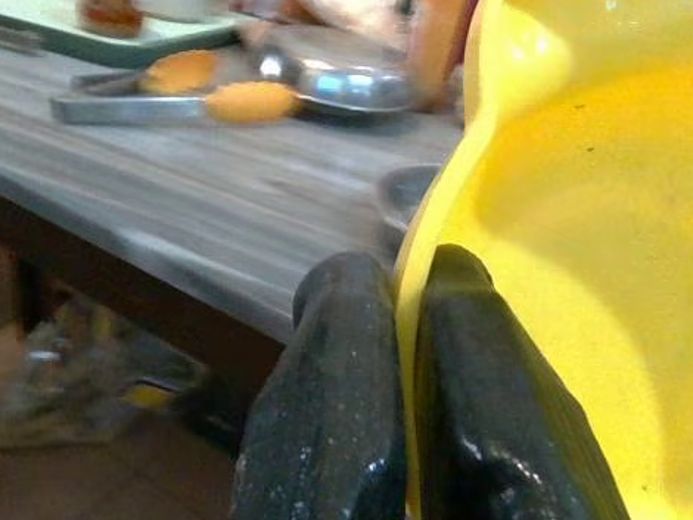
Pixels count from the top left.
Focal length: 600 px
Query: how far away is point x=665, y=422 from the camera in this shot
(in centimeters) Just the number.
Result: 13.7
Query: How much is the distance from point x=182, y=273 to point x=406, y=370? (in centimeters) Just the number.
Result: 21.6
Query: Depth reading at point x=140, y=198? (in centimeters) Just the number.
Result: 32.5
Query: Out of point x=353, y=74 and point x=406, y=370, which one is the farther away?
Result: point x=353, y=74
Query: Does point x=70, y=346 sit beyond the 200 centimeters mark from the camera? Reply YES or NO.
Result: NO
